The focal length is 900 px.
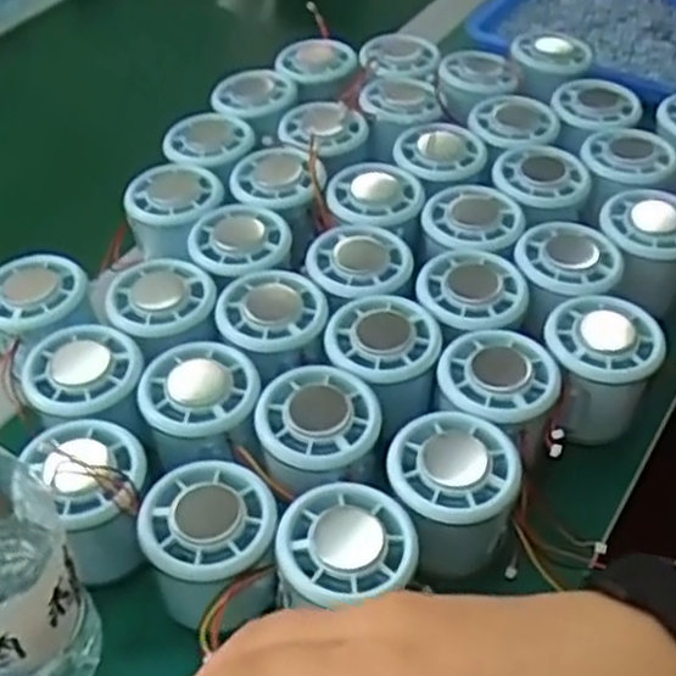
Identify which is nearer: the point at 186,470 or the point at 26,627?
the point at 26,627

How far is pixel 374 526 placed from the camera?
1.216 feet

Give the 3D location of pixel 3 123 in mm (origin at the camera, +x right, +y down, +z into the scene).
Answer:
(-331, -212, 881)

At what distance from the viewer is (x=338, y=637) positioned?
0.269 m

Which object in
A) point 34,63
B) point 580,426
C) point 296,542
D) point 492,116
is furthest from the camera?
point 34,63

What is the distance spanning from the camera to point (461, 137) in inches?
22.34

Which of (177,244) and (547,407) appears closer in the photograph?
(547,407)

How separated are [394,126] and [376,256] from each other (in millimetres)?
127

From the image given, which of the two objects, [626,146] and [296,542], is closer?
[296,542]

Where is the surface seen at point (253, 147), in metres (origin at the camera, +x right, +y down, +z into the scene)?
(-0.052, -0.119, 0.560)

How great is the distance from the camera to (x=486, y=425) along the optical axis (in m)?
0.410

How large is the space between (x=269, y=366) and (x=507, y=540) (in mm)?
142

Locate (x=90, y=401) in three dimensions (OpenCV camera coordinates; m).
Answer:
(-0.117, 0.030, 0.419)

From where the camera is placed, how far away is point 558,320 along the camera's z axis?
46.1 centimetres

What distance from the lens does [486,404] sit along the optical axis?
16.53 inches

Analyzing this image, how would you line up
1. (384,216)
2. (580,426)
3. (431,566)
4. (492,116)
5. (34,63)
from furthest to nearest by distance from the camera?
(34,63), (492,116), (384,216), (580,426), (431,566)

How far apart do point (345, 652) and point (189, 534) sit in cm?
12.8

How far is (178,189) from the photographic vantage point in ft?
1.743

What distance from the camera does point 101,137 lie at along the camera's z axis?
925 mm

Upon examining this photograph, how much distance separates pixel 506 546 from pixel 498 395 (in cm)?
6.9

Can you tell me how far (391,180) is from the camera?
53.1 centimetres

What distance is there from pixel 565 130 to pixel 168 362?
30.3cm

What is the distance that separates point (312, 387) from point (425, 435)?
0.186 feet
